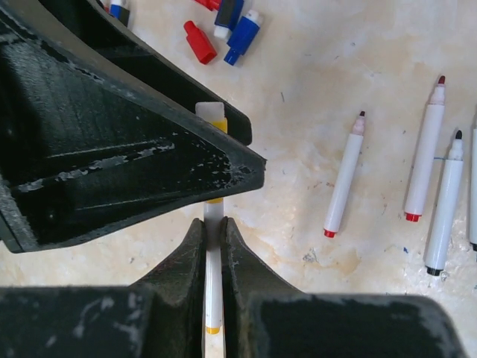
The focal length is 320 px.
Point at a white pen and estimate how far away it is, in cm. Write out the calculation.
Position in the image: (454, 164)
Edges: (432, 274), (459, 130)
Size in the image = √((459 − 432)² + (274 − 130)²) = 147 px
Actual size ≈ 8.7 cm
Depth = focal length × actual size ÷ size in the image = 320 × 8.7 ÷ 147 = 18.9 cm
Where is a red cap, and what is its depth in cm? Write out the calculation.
Position in the image: (204, 50)
Edges: (186, 21), (210, 60)
Size in the image = √((210 − 186)² + (60 − 21)²) = 46 px
Actual size ≈ 3.6 cm
Depth = focal length × actual size ÷ size in the image = 320 × 3.6 ÷ 46 = 25.0 cm
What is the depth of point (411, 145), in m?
0.201
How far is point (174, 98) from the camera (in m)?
0.134
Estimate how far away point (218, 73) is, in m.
0.254
